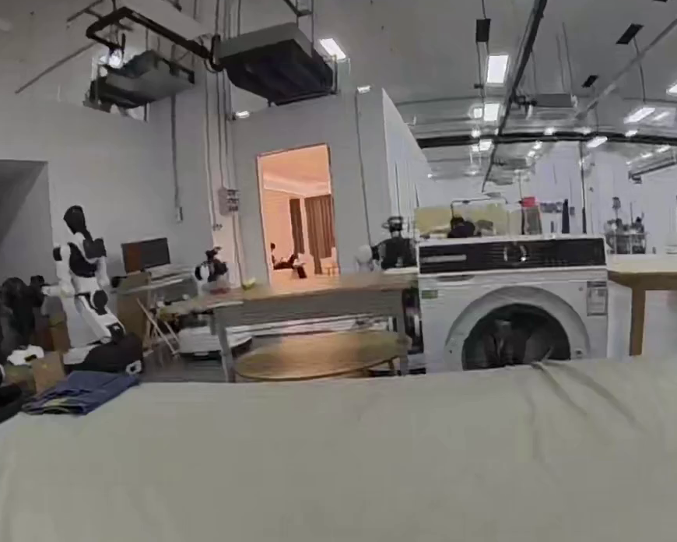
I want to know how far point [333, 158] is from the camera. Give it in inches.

252.3

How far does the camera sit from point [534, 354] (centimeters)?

127.2

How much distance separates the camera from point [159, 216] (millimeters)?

6132

